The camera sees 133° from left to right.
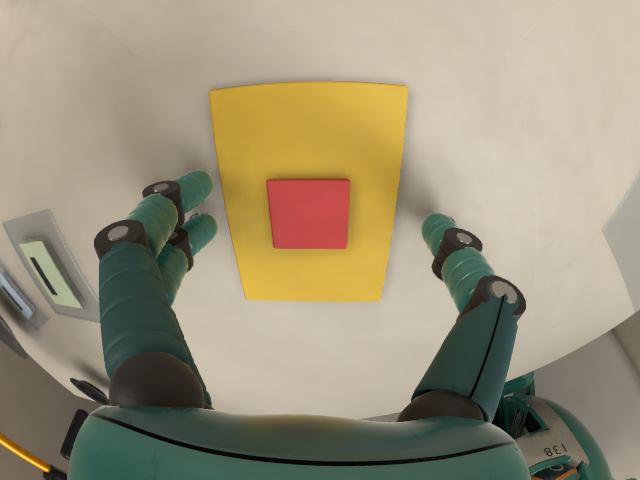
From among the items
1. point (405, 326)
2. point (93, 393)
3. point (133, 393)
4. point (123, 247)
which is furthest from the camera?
point (93, 393)

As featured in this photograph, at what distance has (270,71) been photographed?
0.104 meters

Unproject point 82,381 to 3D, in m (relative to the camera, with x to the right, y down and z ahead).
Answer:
(-0.376, 0.224, 0.278)

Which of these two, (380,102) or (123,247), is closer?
(123,247)

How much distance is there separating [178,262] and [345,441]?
0.310ft

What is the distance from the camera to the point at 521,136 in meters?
0.113

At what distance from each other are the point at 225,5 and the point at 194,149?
7.3 centimetres

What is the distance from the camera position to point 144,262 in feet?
0.200

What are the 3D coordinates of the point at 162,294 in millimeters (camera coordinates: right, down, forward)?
(-37, 13, 57)

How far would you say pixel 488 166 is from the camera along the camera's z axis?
12.4cm

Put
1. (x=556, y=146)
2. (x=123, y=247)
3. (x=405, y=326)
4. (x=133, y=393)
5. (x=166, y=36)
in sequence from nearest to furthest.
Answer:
(x=133, y=393), (x=123, y=247), (x=166, y=36), (x=556, y=146), (x=405, y=326)

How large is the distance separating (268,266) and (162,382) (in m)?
0.125

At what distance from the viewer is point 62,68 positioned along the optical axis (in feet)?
0.290

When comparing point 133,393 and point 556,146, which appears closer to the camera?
point 133,393

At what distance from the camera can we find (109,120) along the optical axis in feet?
0.365

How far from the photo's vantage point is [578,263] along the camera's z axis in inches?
6.31

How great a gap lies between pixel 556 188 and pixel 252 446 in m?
0.196

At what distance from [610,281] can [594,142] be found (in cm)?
18.6

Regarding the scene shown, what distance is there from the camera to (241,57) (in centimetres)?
10.0

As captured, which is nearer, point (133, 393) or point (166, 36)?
point (133, 393)

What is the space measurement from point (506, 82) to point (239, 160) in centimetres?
13.9

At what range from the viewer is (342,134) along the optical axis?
0.384ft

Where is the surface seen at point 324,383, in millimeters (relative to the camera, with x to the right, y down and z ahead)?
(4, 142, 246)
